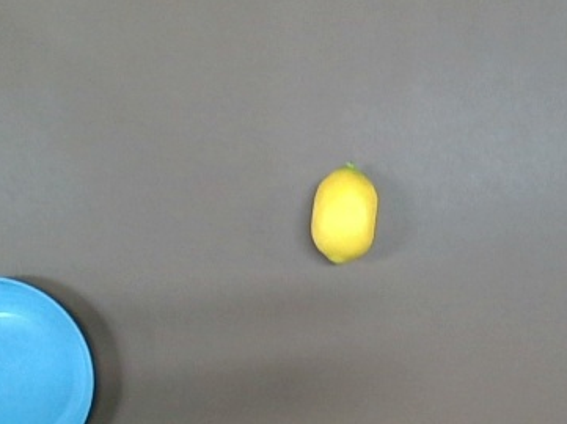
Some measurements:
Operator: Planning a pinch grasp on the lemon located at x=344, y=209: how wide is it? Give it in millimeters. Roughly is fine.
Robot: 56
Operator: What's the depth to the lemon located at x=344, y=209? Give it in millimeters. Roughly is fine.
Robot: 532
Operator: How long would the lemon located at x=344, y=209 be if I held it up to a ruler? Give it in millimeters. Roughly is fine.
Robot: 89
